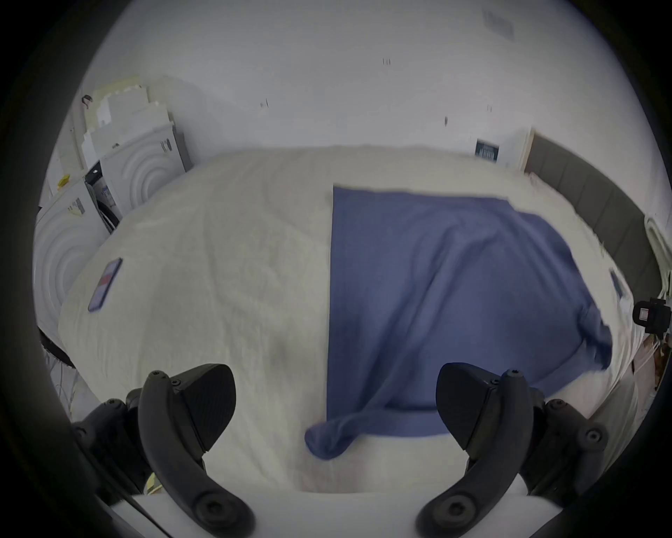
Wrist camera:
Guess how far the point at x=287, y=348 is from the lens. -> Somewhere near 20.5 centimeters.
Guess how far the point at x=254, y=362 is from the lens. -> Somewhere near 19.2 centimeters.
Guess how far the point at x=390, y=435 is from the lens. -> Somewhere near 14.1 centimeters.
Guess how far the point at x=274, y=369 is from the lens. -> Somewhere near 18.8 centimeters.
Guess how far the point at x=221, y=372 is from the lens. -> Somewhere near 7.3 centimeters.
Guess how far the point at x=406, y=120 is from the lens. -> Somewhere near 80.7 centimeters.
